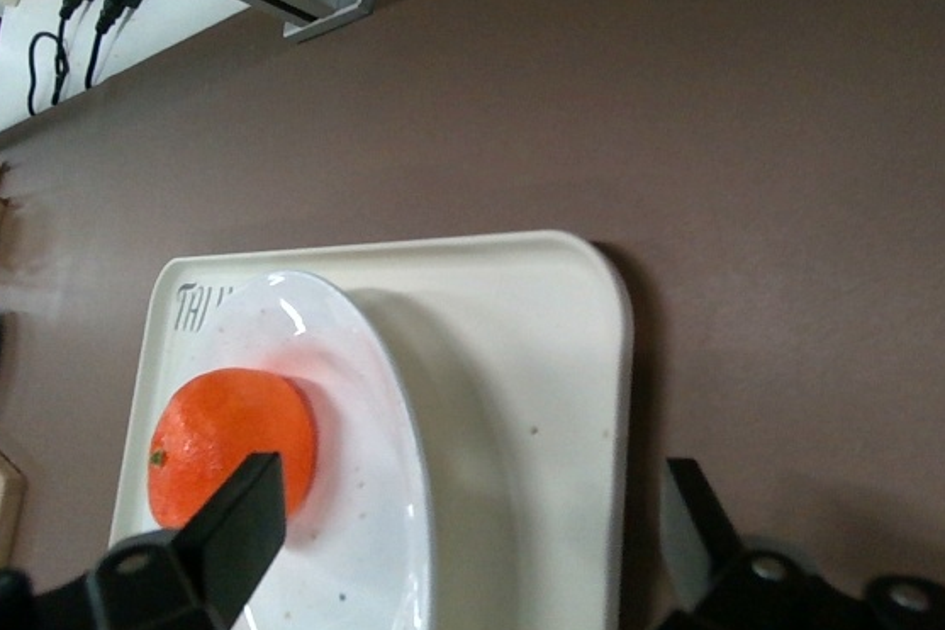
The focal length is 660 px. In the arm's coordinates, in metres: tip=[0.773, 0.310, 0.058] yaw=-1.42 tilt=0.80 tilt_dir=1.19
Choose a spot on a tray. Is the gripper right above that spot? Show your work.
Tray: pixel (504, 328)
Where the gripper would land: (599, 458)
Gap right in the picture ≈ -0.038 m
Gap up in the picture ≈ 0.043 m
Picture right, in the arm's axes = (cos(yaw), sin(yaw)) = (cos(-1.42), sin(-1.42)) = (0.150, -0.989)
Picture up, in the arm's axes = (-sin(yaw), cos(yaw)) = (0.989, 0.150)
Move = gap right × picture right + gap up × picture up = -0.038 × (0.150, -0.989) + 0.043 × (0.989, 0.150) = (0.037, 0.044) m
Target = tip + move = (0.773, 0.310) + (0.037, 0.044) = (0.810, 0.354) m
Length of the move = √(0.037² + 0.044²) = 0.057 m
Lined up (within 0.02 m)? 0.057 ≥ 0.02, so no
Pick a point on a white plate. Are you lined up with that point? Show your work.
White plate: pixel (353, 569)
Where the gripper would land: (599, 458)
Gap right in the picture ≈ -0.125 m
Gap up in the picture ≈ -0.048 m
Picture right, in the arm's axes = (cos(yaw), sin(yaw)) = (cos(-1.42), sin(-1.42)) = (0.150, -0.989)
Picture up, in the arm's axes = (-sin(yaw), cos(yaw)) = (0.989, 0.150)
Move = gap right × picture right + gap up × picture up = -0.125 × (0.150, -0.989) + (-0.048) × (0.989, 0.150) = (-0.066, 0.116) m
Target = tip + move = (0.773, 0.310) + (-0.066, 0.116) = (0.707, 0.426) m
Length of the move = √((-0.066)² + 0.116²) = 0.133 m
Lined up (within 0.02 m)? 0.133 ≥ 0.02, so no
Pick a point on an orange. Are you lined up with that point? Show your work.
Orange: pixel (233, 413)
Where the gripper would land: (599, 458)
Gap right in the picture ≈ -0.148 m
Gap up in the picture ≈ 0.014 m
Picture right, in the arm's axes = (cos(yaw), sin(yaw)) = (cos(-1.42), sin(-1.42)) = (0.150, -0.989)
Picture up, in the arm's axes = (-sin(yaw), cos(yaw)) = (0.989, 0.150)
Move = gap right × picture right + gap up × picture up = -0.148 × (0.150, -0.989) + 0.014 × (0.989, 0.150) = (-0.008, 0.148) m
Target = tip + move = (0.773, 0.310) + (-0.008, 0.148) = (0.765, 0.458) m
Length of the move = √((-0.008)² + 0.148²) = 0.148 m
Lined up (within 0.02 m)? 0.148 ≥ 0.02, so no
